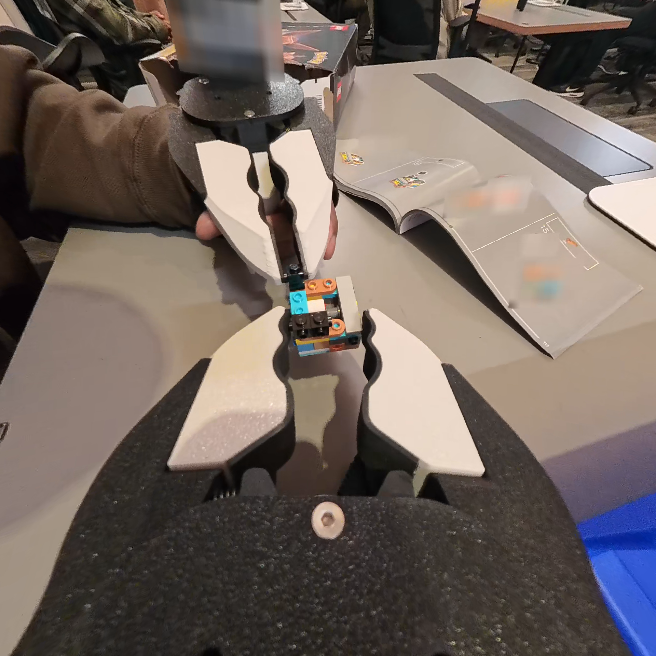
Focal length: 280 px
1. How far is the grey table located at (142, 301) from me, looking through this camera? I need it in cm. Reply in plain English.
The camera is separated from the grey table located at (142, 301) by 23 centimetres.
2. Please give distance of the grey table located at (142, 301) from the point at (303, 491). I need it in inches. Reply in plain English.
Straight-line distance, the grey table located at (142, 301) to the point at (303, 491): 8 inches.
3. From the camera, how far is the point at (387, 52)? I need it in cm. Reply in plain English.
The point at (387, 52) lies at roughly 175 centimetres from the camera.
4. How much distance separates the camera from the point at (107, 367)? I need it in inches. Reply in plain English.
In this image, the depth of the point at (107, 367) is roughly 8 inches.
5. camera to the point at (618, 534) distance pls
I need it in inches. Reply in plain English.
From the lens, the point at (618, 534) is about 3 inches away.
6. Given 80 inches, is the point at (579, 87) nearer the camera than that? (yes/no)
No
